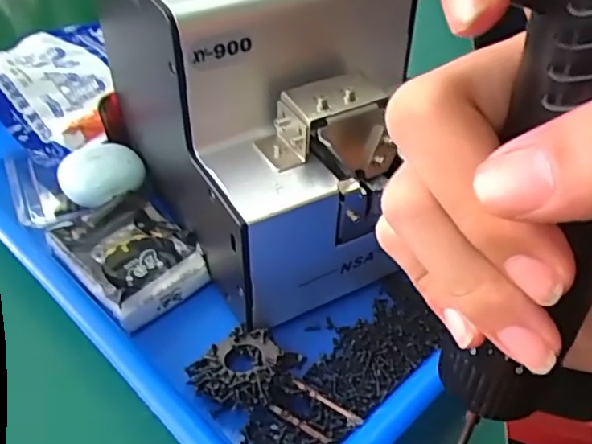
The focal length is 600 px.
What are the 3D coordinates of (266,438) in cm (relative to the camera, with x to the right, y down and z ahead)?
(-1.3, 9.4, 26.2)

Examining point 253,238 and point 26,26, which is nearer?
point 253,238

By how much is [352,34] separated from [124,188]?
15.7 centimetres

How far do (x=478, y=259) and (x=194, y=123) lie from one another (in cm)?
15.9

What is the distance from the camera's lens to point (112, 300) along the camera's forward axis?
0.960 ft

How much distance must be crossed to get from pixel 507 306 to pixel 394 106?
0.056 metres

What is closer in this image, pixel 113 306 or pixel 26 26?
pixel 113 306

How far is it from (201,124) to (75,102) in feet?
0.574

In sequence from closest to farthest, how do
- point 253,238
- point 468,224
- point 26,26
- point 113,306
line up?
point 468,224
point 253,238
point 113,306
point 26,26

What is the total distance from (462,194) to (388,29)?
0.179 m

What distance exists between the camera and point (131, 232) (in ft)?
1.057

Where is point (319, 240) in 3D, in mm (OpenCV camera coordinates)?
(11, 8, 277)

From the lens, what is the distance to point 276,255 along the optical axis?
267mm

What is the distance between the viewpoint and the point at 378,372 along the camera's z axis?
0.938 feet

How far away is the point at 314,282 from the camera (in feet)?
0.966

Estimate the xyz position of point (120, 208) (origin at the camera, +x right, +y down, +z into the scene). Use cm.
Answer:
(-9.9, -0.8, 34.1)

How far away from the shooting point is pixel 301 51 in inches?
10.95

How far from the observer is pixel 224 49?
254 millimetres

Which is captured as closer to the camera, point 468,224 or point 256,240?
point 468,224

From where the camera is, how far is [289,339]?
0.300 meters

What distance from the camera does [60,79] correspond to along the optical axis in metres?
0.408

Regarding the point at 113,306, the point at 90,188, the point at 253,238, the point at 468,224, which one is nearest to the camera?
the point at 468,224
